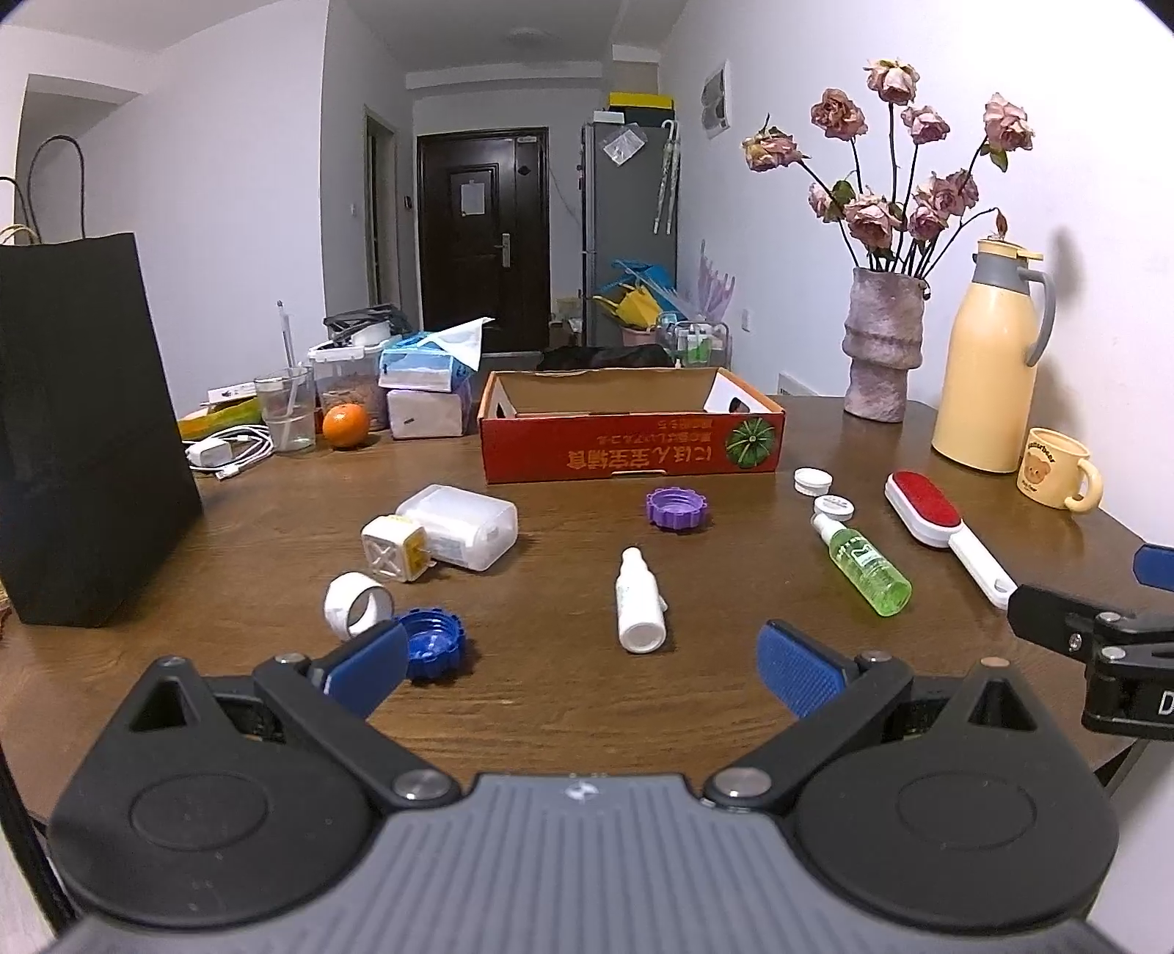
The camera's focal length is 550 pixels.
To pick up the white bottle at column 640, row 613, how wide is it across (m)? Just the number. 0.031
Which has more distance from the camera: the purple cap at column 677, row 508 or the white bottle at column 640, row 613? purple cap
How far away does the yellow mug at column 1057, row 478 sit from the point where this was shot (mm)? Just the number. 489
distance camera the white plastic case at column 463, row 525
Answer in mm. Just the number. 415
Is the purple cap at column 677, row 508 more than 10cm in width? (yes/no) No
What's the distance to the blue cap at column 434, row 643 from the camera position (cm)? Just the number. 32.3
